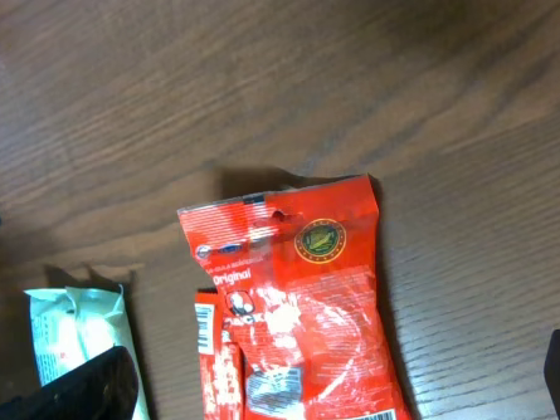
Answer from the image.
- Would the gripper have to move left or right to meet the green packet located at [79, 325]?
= left
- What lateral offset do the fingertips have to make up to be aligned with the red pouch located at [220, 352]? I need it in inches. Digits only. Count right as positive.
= -2.9
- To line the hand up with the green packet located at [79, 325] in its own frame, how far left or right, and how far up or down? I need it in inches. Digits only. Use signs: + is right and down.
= [-6.7, 4.1]
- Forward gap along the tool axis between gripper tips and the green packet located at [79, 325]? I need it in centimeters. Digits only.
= 14.9
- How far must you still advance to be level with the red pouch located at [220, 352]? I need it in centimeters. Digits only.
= 13.8
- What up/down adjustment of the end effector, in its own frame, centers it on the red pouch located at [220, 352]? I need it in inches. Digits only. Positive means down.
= 4.7
